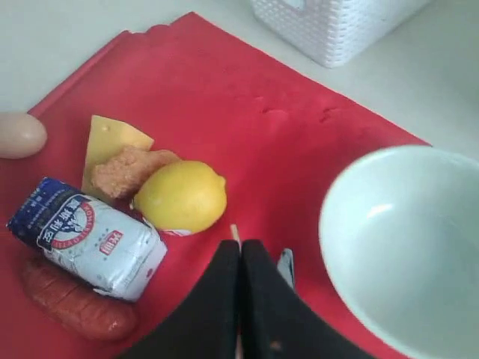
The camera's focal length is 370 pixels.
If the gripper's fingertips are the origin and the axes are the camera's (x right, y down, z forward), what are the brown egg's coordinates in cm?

(-18.2, -5.9, 19.6)

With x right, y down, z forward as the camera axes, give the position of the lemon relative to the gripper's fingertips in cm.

(-3.8, -0.8, 13.2)

